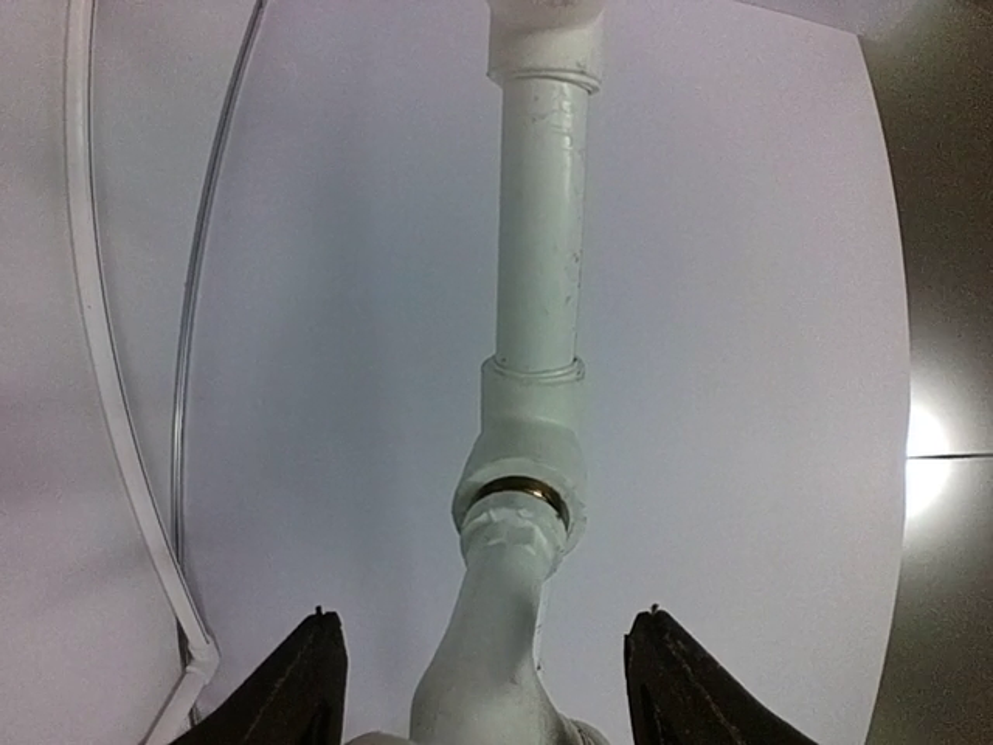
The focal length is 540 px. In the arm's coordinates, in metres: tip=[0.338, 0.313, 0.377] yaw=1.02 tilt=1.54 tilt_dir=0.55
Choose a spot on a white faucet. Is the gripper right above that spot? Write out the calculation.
White faucet: pixel (500, 567)
Spot straight below the gripper: (496, 641)
Gap right in the picture ≈ 0.018 m
Gap up in the picture ≈ -0.009 m (measured in the arm's xy plane; from this camera angle, the point appears above the landing spot)
Picture right, in the arm's axes = (cos(yaw), sin(yaw)) = (cos(1.02), sin(1.02)) = (0.523, 0.852)
Picture up, in the arm's axes = (-sin(yaw), cos(yaw)) = (-0.852, 0.523)
Move = gap right · picture right + gap up · picture up = 0.018 · (0.523, 0.852) + (-0.009) · (-0.852, 0.523) = (0.017, 0.011) m
New position = tip + move = (0.338, 0.313) + (0.017, 0.011) = (0.355, 0.324) m
Distance to move = √(0.017² + 0.011²) = 0.02025 m
Lined up (within 0.02 m)? 0.02025 ≥ 0.02, so no
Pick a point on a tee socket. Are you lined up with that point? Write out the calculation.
Tee socket: pixel (526, 427)
Spot straight below the gripper: (496, 641)
Gap right in the picture ≈ 0.066 m
Gap up in the picture ≈ -0.029 m (measured in the arm's xy plane; from this camera angle, the point appears above the landing spot)
Picture right, in the arm's axes = (cos(yaw), sin(yaw)) = (cos(1.02), sin(1.02)) = (0.523, 0.852)
Picture up, in the arm's axes = (-sin(yaw), cos(yaw)) = (-0.852, 0.523)
Move = gap right · picture right + gap up · picture up = 0.066 · (0.523, 0.852) + (-0.029) · (-0.852, 0.523) = (0.059, 0.041) m
New position = tip + move = (0.338, 0.313) + (0.059, 0.041) = (0.397, 0.354) m
Distance to move = √(0.059² + 0.041²) = 0.072 m
Lined up (within 0.02 m)? 0.072 ≥ 0.02, so no
